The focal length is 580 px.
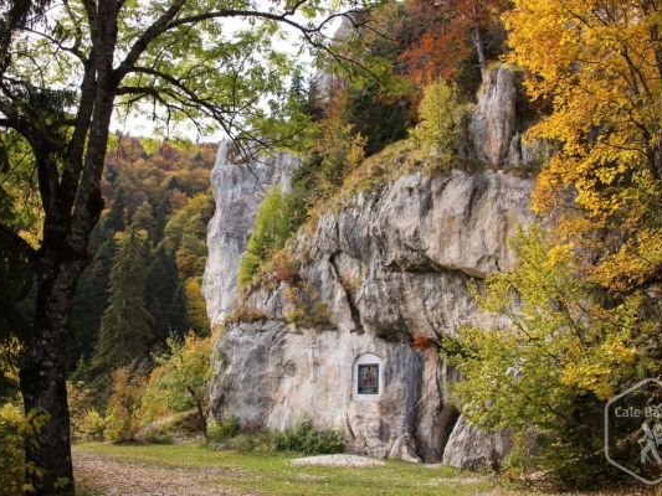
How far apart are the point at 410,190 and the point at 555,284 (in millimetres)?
8585

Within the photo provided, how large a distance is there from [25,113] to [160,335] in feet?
134

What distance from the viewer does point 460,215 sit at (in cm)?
1763

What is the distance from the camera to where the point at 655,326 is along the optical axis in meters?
9.98

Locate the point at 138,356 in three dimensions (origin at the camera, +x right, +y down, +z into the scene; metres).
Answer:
(-12.04, 6.80, 36.56)

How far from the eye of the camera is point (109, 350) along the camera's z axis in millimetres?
38549

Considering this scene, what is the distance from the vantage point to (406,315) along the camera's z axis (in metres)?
19.4

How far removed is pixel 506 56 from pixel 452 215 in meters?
7.82

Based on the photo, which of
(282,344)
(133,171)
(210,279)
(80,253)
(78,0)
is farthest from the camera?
(133,171)

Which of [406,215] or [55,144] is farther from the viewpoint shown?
[406,215]

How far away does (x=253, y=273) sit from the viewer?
27490mm

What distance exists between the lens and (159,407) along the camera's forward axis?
2742cm

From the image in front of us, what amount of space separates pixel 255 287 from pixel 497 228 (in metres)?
11.9

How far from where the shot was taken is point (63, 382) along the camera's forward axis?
5.95 metres

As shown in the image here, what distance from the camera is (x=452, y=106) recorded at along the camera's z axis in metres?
18.9

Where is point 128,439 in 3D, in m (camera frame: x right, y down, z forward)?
(-8.60, 8.16, 24.85)

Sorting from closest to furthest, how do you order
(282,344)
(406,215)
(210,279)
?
(406,215) → (282,344) → (210,279)

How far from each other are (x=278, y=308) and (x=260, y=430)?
481cm

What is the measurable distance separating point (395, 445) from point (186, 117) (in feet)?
44.3

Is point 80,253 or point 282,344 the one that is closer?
point 80,253

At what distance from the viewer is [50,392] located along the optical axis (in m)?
5.86

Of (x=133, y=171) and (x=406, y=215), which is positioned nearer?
(x=406, y=215)

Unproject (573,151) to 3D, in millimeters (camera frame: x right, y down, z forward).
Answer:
(3951, -1570, 9462)
